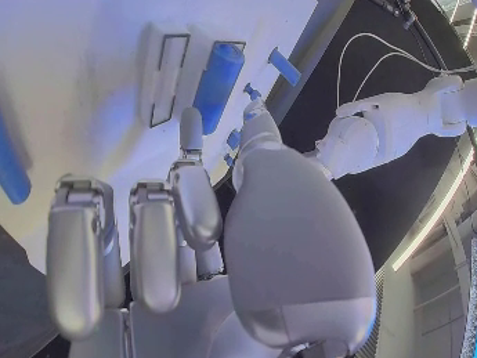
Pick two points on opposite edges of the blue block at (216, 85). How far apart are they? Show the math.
Actual size: about 2.2 cm
Opposite edges: (201, 80), (231, 91)
Size in pixels = sqrt((231 - 201)^2 + (91 - 80)^2) = 32 px
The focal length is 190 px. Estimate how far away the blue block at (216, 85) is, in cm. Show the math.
Depth = focal length * actual size / size in pixels = 190 * 2.2 / 32 = 13.1 cm
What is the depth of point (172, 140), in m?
0.177
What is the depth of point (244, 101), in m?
0.248
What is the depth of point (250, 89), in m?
0.220
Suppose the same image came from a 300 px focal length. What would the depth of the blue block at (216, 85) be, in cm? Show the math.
Depth = focal length * actual size / size in pixels = 300 * 2.2 / 32 = 20.6 cm
